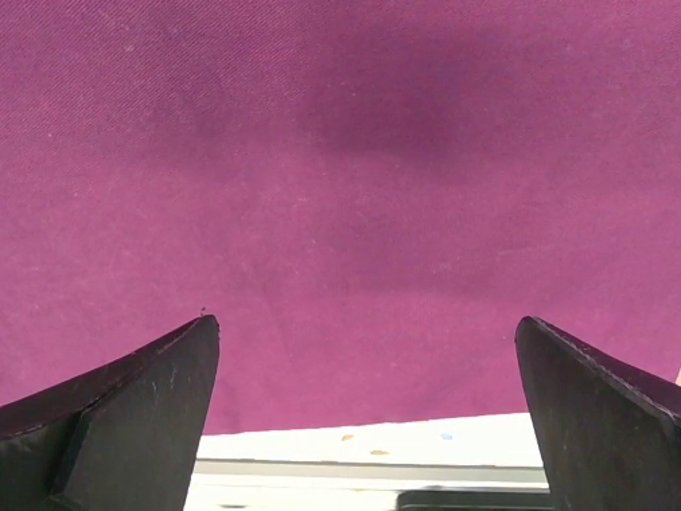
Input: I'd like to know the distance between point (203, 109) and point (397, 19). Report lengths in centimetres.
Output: 6.5 centimetres
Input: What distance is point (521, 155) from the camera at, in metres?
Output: 0.172 metres
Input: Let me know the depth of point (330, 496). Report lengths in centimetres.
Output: 34.8 centimetres
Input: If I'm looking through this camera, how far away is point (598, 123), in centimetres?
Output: 16.3 centimetres
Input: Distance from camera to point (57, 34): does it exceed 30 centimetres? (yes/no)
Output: no
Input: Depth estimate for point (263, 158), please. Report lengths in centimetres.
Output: 17.9 centimetres
